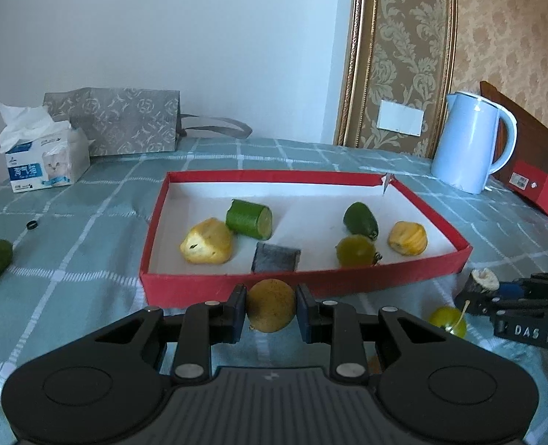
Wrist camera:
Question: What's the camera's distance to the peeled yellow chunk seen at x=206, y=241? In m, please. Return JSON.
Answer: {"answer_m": 0.212}

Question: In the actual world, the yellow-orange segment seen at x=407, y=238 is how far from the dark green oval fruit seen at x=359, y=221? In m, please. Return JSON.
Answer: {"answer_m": 0.056}

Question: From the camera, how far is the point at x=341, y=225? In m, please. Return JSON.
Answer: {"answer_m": 0.312}

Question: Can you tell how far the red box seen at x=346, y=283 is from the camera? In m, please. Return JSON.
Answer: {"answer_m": 0.205}

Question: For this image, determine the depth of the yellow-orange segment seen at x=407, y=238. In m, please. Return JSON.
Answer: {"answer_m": 0.265}

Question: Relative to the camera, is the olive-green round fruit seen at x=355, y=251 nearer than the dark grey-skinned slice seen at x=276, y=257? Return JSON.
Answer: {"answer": false}

